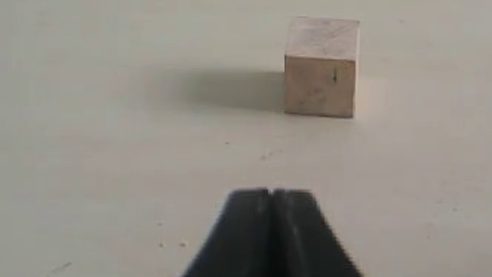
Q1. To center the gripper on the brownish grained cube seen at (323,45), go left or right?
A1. Right for the brownish grained cube seen at (323,45).

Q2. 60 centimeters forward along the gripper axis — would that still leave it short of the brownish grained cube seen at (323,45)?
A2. No.

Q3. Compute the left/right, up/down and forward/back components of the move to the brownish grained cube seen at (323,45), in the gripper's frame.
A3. Move 2.7 centimeters right, 6.0 centimeters down and 25.8 centimeters forward.

